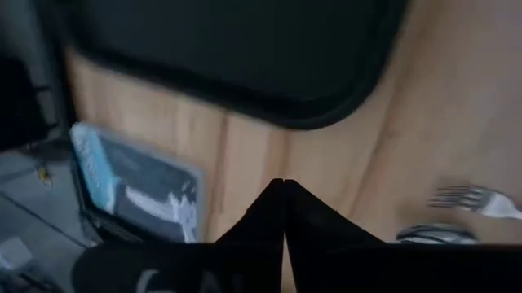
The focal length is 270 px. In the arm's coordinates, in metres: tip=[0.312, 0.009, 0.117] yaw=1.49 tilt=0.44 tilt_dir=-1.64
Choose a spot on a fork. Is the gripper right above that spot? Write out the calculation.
Fork: at (470, 198)
Going straight down, the gripper lands at: (342, 122)
Offset right in the image ≈ 0.101 m
Offset up in the image ≈ -0.052 m
Image right, in the arm's axes = (cos(yaw), sin(yaw)) = (cos(1.49), sin(1.49)) = (0.081, 0.997)
Image up, in the arm's axes = (-sin(yaw), cos(yaw)) = (-0.997, 0.081)
Move = offset right × image right + offset up × image up = 0.101 × (0.081, 0.997) + (-0.052) × (-0.997, 0.081) = (0.060, 0.096) m
Goal = tip + move = (0.312, 0.009) + (0.060, 0.096) = (0.372, 0.105) m
Length of the move = √(0.060² + 0.096²) = 0.113 m
Lined up (within 0.02 m)? 0.113 ≥ 0.02, so no
